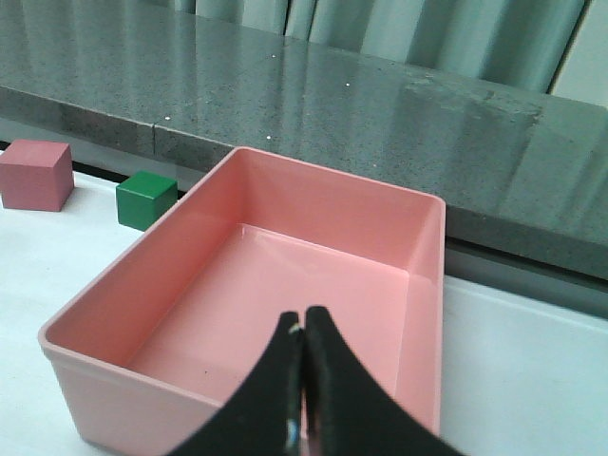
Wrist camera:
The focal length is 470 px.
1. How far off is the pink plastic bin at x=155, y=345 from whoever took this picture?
approx. 39.9 centimeters
